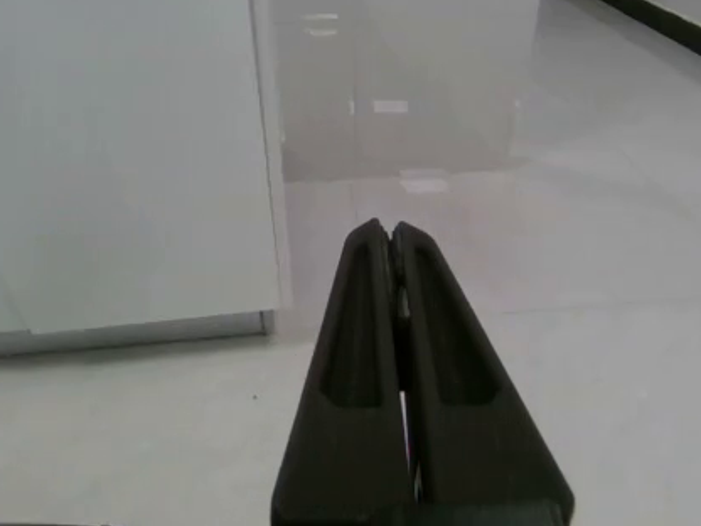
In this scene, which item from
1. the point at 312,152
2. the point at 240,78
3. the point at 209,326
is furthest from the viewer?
the point at 312,152

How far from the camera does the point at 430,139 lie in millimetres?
1350

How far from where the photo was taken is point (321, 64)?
3.898ft

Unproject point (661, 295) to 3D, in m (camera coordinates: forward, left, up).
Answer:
(1.007, -0.572, -0.061)

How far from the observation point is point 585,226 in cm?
113.9

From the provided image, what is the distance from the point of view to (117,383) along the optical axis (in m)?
0.883

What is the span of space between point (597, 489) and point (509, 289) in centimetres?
37.6

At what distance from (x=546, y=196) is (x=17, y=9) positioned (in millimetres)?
1022

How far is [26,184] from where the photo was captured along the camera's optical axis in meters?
0.679

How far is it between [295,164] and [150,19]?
2.545ft

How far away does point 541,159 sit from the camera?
1.311 metres

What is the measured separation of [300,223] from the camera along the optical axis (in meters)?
1.158

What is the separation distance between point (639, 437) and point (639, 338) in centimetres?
19.4

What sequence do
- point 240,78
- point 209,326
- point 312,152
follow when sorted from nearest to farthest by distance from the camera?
point 240,78 → point 209,326 → point 312,152

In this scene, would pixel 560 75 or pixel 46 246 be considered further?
pixel 560 75

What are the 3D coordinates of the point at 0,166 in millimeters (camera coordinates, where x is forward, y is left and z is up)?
(661, 422, 117)

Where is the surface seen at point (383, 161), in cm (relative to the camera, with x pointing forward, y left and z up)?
(137.1, -8.3, 25.2)

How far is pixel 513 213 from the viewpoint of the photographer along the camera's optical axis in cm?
117.2

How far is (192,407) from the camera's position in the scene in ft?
2.787

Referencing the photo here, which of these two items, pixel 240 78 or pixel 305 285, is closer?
pixel 240 78

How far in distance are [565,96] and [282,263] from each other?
1099mm

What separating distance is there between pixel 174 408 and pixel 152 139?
421mm

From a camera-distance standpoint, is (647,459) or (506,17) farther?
(506,17)
